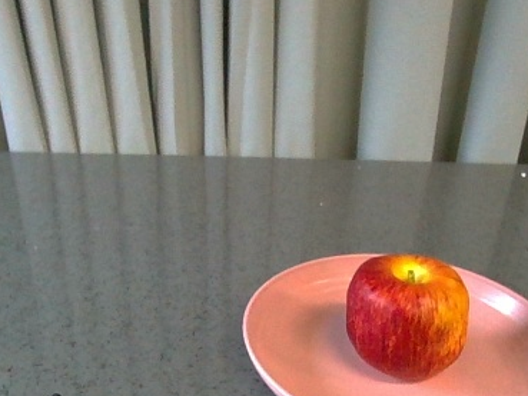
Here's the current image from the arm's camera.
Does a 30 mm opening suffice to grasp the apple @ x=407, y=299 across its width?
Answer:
no
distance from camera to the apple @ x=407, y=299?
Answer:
306 mm
